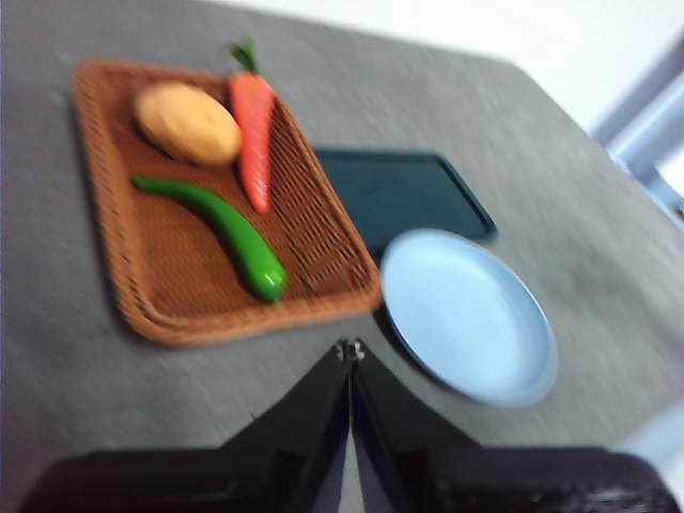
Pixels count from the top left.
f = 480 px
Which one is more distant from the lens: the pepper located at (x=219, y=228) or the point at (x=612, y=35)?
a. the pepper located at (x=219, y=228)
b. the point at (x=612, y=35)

b.

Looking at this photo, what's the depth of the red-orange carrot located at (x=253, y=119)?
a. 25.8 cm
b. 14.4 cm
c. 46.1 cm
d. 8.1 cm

c.

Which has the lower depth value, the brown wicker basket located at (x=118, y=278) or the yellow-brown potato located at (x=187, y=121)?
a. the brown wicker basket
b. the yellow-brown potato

a.

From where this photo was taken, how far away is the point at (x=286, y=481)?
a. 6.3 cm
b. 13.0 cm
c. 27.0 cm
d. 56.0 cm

a.

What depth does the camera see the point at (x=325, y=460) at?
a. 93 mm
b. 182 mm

a.

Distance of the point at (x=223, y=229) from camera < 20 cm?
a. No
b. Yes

a.

